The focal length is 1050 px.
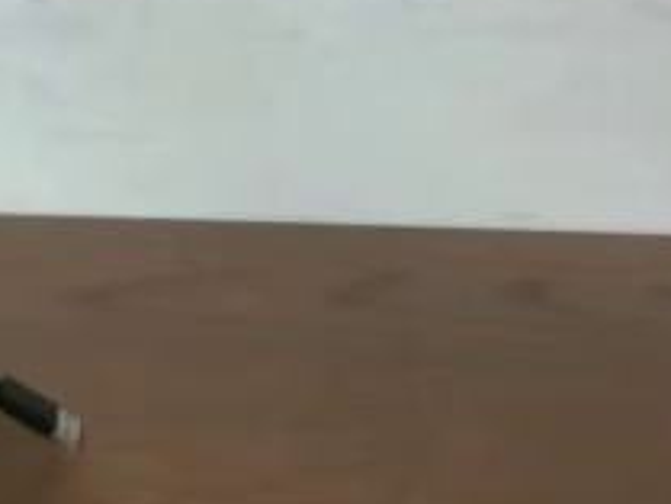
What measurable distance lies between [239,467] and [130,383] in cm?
7.9

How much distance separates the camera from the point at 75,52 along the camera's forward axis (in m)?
0.59

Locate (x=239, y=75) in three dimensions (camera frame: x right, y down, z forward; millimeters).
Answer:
(-55, -97, 595)

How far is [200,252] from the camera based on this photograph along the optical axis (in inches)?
22.88

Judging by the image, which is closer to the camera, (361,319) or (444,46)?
(361,319)

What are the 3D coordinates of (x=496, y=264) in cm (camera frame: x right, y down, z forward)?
(8.5, 0.8, 57.9)

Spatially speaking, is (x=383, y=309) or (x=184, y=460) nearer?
(x=184, y=460)

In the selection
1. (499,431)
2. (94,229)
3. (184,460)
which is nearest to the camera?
(184,460)

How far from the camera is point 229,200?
625mm

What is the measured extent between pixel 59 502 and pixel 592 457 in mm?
209

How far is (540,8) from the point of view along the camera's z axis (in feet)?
1.90

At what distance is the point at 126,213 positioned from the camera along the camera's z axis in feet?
2.06

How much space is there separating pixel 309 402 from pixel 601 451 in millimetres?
121

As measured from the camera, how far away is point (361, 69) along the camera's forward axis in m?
0.59

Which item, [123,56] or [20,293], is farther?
[123,56]

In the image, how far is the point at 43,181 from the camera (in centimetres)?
62.1

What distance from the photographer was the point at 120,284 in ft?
1.77

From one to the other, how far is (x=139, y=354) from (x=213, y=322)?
0.04 m

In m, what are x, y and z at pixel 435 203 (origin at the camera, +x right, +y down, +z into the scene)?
(0.056, -0.027, 0.625)

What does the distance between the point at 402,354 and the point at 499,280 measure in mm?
95

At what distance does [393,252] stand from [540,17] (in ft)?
0.48

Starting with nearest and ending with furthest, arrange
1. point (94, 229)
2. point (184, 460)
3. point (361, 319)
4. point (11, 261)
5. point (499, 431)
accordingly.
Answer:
1. point (184, 460)
2. point (499, 431)
3. point (361, 319)
4. point (11, 261)
5. point (94, 229)

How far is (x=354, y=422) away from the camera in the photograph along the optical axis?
1.423ft
